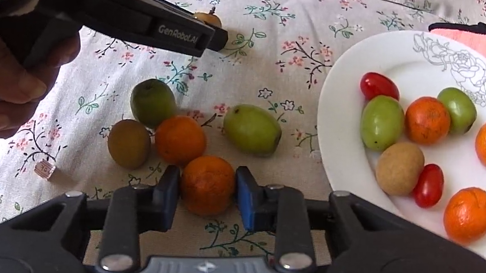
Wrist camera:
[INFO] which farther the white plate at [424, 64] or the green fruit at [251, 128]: The white plate
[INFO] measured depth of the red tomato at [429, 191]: 12.6 centimeters
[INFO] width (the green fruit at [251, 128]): 3.4 centimeters
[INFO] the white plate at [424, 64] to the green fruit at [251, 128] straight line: 15.9 centimeters
